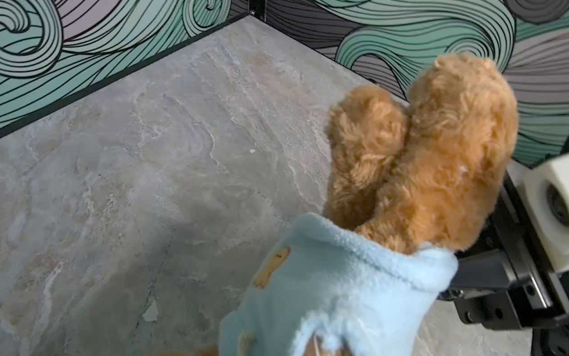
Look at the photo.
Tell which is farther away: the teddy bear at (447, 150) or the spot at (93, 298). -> The spot at (93, 298) is further.
